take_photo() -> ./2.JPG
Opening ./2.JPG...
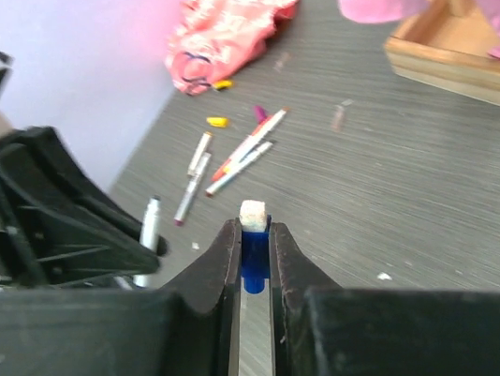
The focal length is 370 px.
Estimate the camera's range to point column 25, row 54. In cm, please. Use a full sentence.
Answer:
From the viewpoint of this photo, point column 25, row 54 is 65.9cm away.
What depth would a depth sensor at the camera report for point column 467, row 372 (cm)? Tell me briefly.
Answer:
The depth of point column 467, row 372 is 2.9cm.
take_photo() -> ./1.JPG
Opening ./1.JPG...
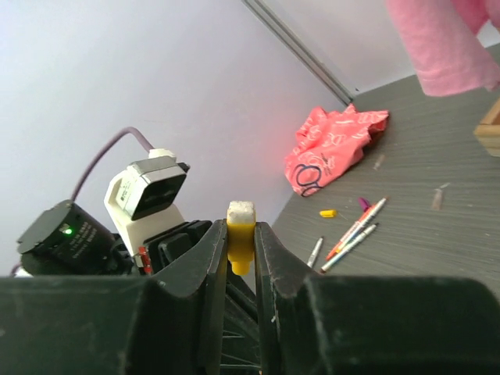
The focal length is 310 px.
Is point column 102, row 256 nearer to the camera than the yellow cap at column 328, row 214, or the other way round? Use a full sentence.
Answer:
From the camera's viewpoint, the closer of the yellow cap at column 328, row 214 and point column 102, row 256 is point column 102, row 256.
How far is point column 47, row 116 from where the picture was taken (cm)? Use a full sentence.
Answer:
The estimated depth of point column 47, row 116 from the camera is 69.4cm.
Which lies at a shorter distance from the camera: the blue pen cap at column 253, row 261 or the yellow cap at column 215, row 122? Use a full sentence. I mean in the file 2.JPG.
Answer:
In the comparison between the blue pen cap at column 253, row 261 and the yellow cap at column 215, row 122, the closer to the camera is the blue pen cap.
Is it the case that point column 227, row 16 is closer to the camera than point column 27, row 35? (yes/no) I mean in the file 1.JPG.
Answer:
No
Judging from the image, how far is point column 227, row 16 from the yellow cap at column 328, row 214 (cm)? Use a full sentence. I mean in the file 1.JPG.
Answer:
Taking depth into account, point column 227, row 16 and the yellow cap at column 328, row 214 are 60.1cm apart.
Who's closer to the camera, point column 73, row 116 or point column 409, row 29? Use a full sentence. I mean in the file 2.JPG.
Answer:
Of point column 73, row 116 and point column 409, row 29, the one in front from the camera's view is point column 409, row 29.
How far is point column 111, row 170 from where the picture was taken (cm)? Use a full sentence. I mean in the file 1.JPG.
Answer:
The camera's distance to point column 111, row 170 comes out to 74.5cm.
